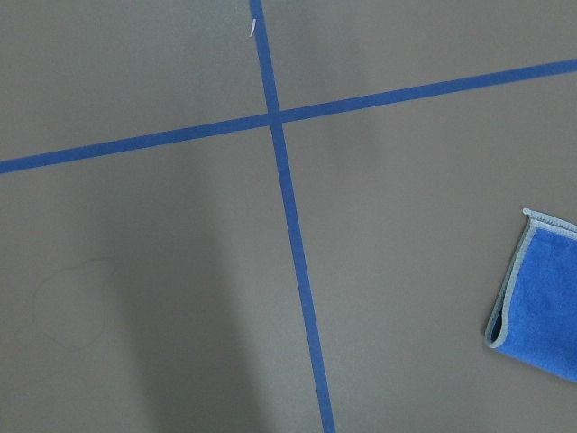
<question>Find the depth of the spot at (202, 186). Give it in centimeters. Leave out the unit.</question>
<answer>34.7</answer>
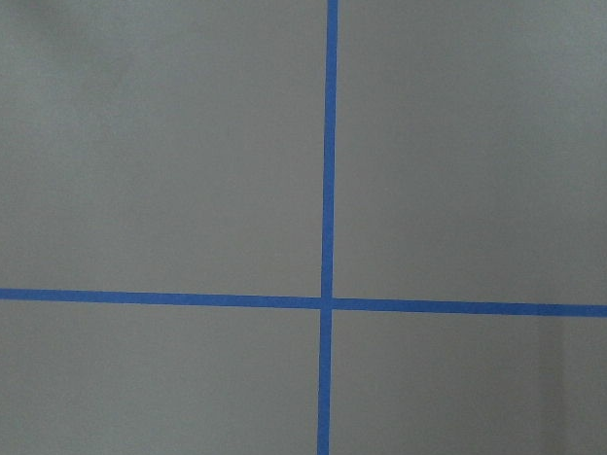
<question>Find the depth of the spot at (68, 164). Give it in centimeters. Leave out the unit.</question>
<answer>42.5</answer>
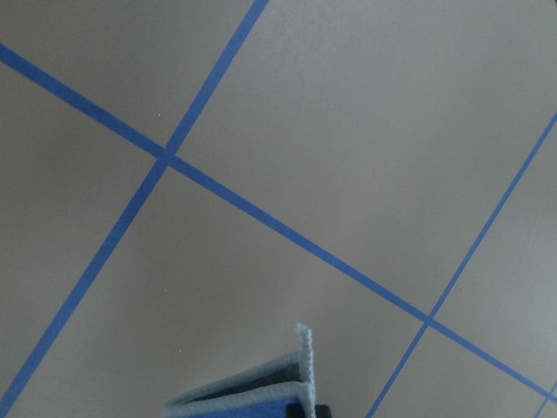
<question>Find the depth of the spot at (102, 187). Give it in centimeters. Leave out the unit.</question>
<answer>31.6</answer>
